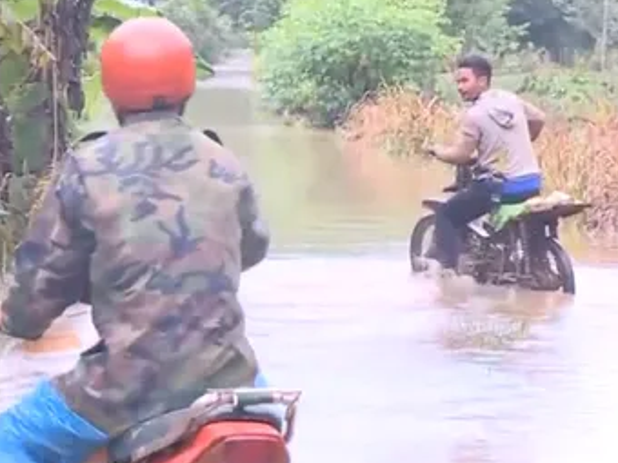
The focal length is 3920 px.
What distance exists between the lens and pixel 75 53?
40.5 ft

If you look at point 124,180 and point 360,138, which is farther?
point 360,138

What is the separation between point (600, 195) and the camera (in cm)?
1373

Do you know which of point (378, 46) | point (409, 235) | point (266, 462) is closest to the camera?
point (266, 462)

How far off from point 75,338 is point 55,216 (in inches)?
41.4

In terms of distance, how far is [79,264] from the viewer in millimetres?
7122

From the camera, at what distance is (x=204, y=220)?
7.13m

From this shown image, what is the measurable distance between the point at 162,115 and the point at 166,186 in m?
0.15

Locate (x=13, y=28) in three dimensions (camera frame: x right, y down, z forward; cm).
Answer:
(-92, -63, 1219)

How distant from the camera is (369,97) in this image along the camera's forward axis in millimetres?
11451

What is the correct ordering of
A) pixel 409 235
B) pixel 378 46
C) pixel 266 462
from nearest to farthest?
pixel 266 462
pixel 378 46
pixel 409 235

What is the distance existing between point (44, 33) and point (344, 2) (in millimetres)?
1927

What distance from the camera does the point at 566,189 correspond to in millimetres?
13553

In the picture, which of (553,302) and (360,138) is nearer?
(360,138)

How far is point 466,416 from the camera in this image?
11.6 meters

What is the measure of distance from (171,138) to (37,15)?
5.34 metres

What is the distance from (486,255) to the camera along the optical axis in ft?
49.4

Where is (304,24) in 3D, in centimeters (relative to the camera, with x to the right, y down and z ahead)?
(-1, -57, 1071)

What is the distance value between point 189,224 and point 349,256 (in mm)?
6562

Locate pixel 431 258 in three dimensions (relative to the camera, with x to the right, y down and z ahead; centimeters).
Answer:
(44, 10, 1404)

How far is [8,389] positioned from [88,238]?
39.3 inches

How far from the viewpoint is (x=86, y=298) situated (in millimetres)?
7239

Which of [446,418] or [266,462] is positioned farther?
[446,418]
